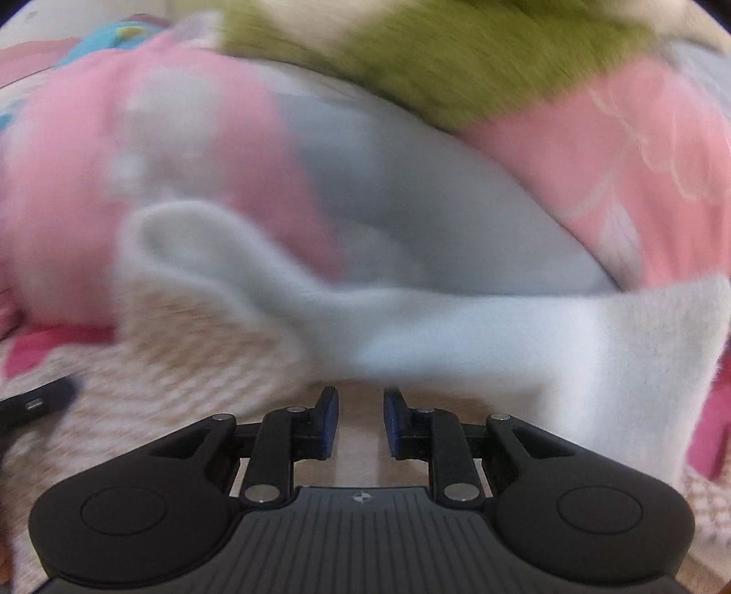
Figure out the depth difference between the surface at x=236, y=170 and the closer surface at x=455, y=90
Give it in mm.
=> Around 32 millimetres deeper.
Figure out the depth difference between the surface at x=92, y=252 and the closer surface at x=564, y=159
Give it in mm.
=> Around 37 millimetres deeper.
Figure out the depth difference between the surface at x=76, y=327 and the closer surface at x=306, y=250
Give it in mm.
=> Around 42 millimetres deeper.
Compute the depth of the surface at x=262, y=151 in camera coordinates. Give it in mm.
=> Approximately 134 millimetres.
Judging from the image, how far is the surface at x=92, y=252 from the surface at x=455, y=90? Give it in mm.
=> roughly 204 millimetres
Could you work out the distance between the surface at x=236, y=170 and the surface at x=564, y=159? Give it in mm.
=> About 144 millimetres, straight-line.
